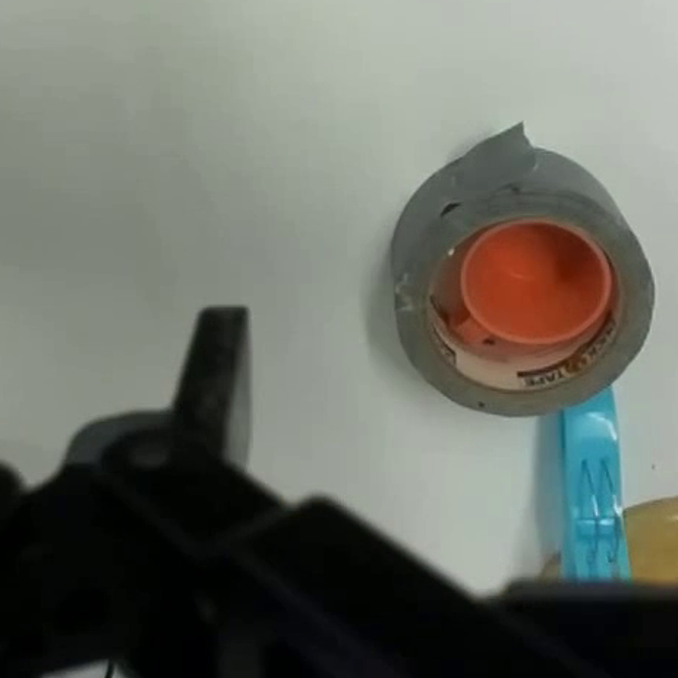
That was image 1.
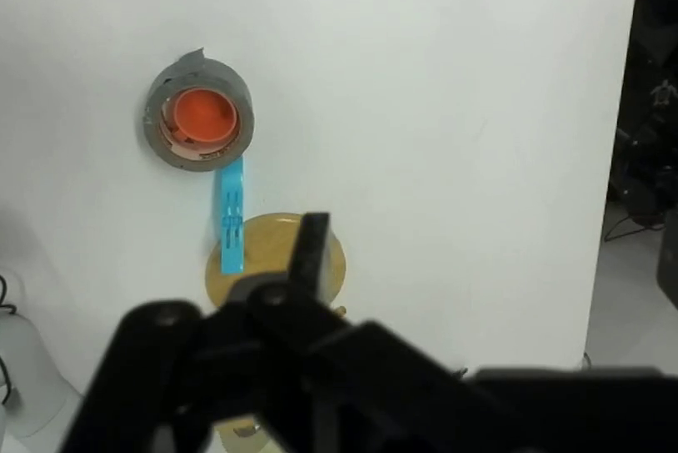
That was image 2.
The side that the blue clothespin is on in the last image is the left.
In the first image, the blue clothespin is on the right.
